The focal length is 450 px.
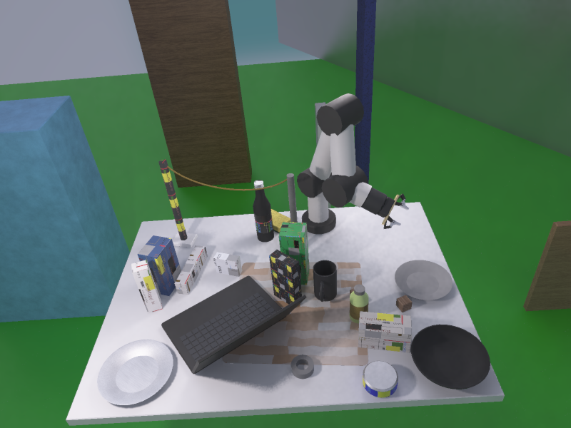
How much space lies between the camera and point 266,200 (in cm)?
150.2

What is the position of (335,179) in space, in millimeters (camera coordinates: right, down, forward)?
(141, -98, 1285)

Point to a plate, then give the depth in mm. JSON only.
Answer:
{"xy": [135, 372], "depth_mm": 1196}

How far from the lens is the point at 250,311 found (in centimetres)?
132.1

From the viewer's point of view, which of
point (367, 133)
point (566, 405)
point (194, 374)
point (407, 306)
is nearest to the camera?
point (194, 374)

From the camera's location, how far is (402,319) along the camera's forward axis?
3.869ft

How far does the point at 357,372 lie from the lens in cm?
114.9

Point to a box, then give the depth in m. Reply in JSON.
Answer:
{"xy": [296, 245], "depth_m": 1.310}

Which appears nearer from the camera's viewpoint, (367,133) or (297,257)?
(297,257)

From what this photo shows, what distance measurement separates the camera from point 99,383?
116.1 cm

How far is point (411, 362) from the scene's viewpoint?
1.162m

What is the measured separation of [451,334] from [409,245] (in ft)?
1.279

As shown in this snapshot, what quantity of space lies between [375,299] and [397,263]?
0.567 ft

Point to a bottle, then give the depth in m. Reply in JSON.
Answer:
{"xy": [263, 214], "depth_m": 1.510}

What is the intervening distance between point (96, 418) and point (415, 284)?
941mm

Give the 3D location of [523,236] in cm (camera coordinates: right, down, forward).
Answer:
(137.8, 13.0, 261.6)

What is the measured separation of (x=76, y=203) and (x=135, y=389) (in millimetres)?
1099

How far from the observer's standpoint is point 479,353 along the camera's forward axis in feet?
3.734

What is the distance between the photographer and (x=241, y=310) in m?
1.326
